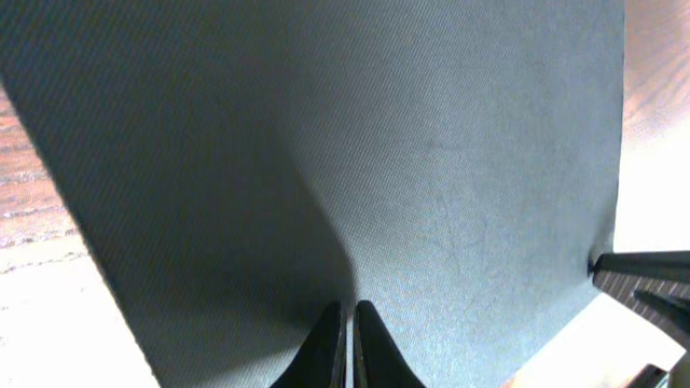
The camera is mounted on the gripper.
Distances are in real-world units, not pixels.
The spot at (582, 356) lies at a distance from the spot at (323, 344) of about 45.8 centimetres.
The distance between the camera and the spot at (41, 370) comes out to 13.9 centimetres.
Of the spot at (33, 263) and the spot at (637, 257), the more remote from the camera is the spot at (637, 257).
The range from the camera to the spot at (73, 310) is 14.1 centimetres.
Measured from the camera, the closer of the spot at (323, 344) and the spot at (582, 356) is the spot at (323, 344).
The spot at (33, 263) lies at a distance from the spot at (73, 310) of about 2.4 centimetres.
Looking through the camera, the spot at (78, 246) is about 13.8 centimetres away.
